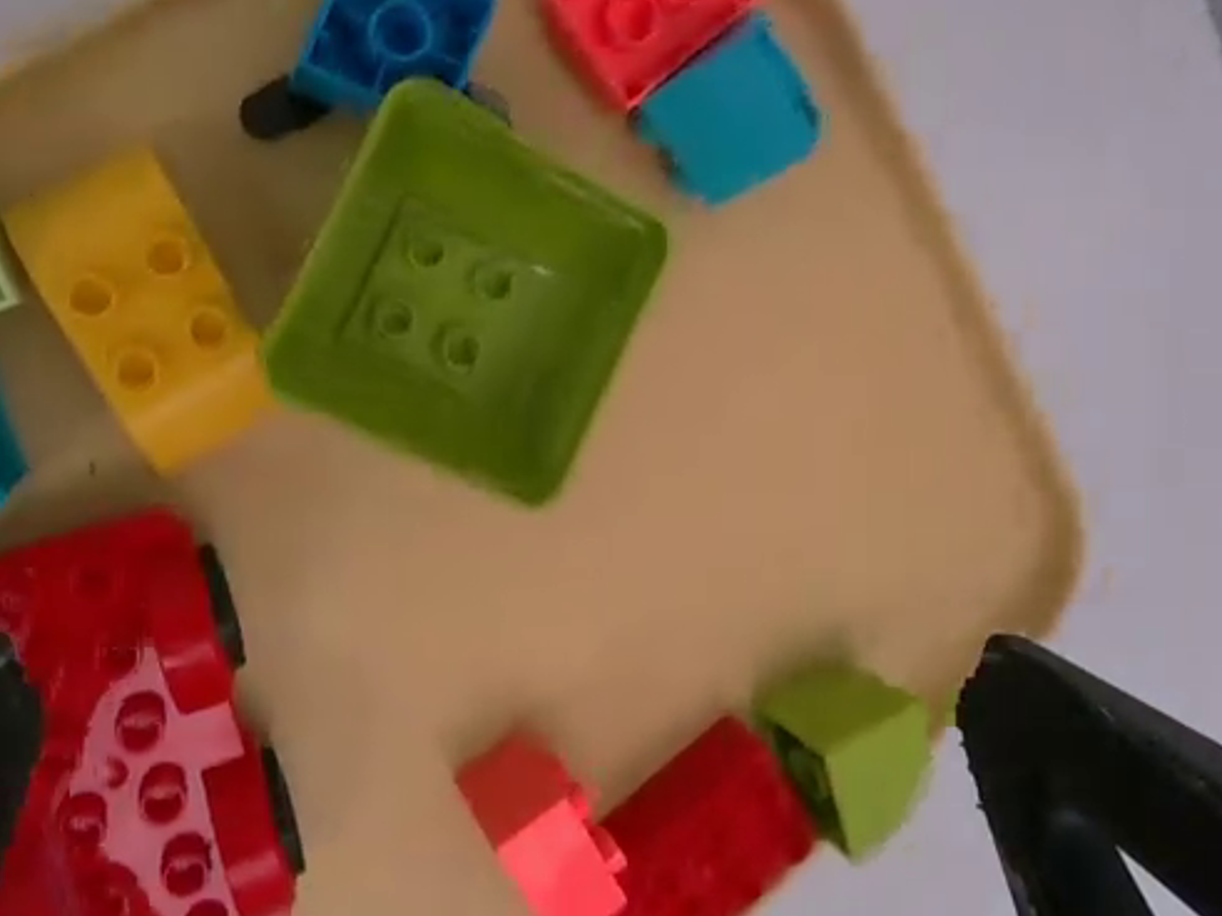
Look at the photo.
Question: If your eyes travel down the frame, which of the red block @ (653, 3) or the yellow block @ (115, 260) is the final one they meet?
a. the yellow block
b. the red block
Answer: a. the yellow block

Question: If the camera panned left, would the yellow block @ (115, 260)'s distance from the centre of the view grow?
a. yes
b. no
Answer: b. no

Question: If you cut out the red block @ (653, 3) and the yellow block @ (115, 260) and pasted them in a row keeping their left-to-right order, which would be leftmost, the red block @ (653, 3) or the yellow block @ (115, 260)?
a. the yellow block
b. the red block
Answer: a. the yellow block

